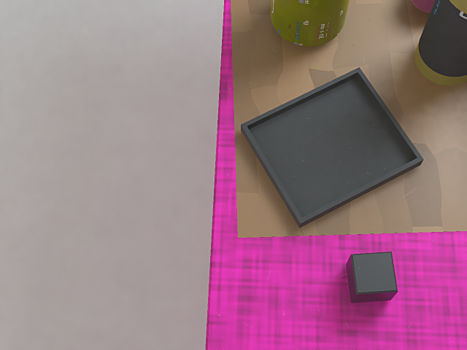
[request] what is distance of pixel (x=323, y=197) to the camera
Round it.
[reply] Roughly 57 cm
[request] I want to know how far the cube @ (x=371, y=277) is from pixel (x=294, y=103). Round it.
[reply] Roughly 16 cm
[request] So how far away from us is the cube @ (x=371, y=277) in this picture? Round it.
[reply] Roughly 52 cm
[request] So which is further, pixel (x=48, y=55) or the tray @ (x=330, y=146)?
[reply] Pixel (x=48, y=55)
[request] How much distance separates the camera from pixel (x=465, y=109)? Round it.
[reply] Roughly 60 cm
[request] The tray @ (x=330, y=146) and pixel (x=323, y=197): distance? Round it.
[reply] Roughly 5 cm
